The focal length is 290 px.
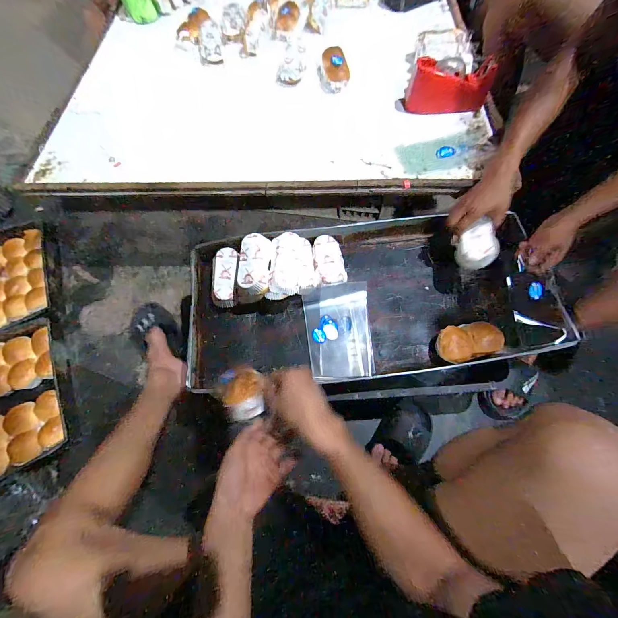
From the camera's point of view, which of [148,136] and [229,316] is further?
[148,136]

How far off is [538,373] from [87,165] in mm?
1246

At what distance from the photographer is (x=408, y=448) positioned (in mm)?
684

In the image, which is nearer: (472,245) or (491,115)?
(472,245)

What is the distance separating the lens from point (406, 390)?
2.341ft

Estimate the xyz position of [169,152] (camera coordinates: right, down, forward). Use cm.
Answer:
(-36.9, -41.5, 77.8)

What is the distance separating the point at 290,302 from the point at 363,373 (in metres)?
0.24

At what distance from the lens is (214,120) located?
2.755 feet

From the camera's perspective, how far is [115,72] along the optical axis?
90.8cm

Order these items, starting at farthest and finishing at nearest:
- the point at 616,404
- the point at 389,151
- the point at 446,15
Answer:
the point at 446,15, the point at 389,151, the point at 616,404

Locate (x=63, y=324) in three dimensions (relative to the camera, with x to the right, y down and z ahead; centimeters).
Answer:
(-71.8, 4.5, 85.6)

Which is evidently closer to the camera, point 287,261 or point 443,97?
point 287,261

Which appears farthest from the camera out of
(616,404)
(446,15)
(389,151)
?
(446,15)

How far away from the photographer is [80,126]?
810 mm

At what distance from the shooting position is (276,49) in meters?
0.88

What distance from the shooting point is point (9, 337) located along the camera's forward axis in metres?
0.80

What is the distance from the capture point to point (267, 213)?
1026 mm

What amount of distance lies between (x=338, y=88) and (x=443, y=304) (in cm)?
68.5

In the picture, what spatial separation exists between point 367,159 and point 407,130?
17.7 centimetres

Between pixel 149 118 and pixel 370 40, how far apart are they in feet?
2.50

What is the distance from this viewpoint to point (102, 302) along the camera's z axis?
913mm

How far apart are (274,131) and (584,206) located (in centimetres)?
73.0

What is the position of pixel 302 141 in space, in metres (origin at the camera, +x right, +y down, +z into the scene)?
(-0.017, -0.453, 0.789)
